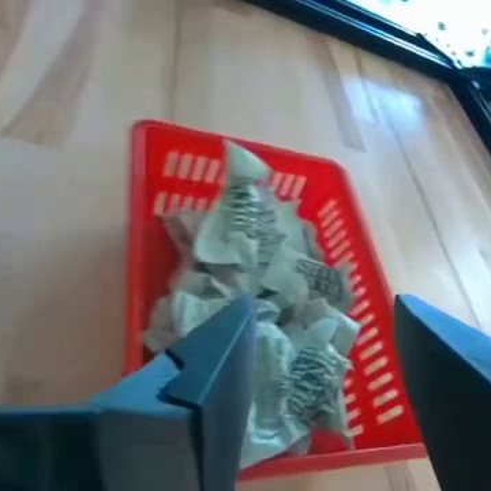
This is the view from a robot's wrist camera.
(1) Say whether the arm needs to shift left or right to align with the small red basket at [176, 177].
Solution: The small red basket at [176, 177]? left.
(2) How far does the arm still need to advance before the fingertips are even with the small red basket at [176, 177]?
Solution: Close to 12.1 centimetres.
